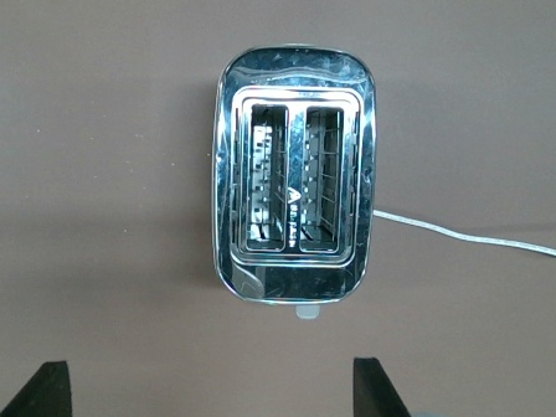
how far do the fingers have to go forward to get to the toaster at <298, 191> Answer: 325 mm
Is the toaster at <298, 191> left or right of the gripper, and by how much? Answer: 69 mm right
Which vertical adjustment, up or down in the camera picture, aims the jaws straight at the toaster at <298, 191>? Answer: up
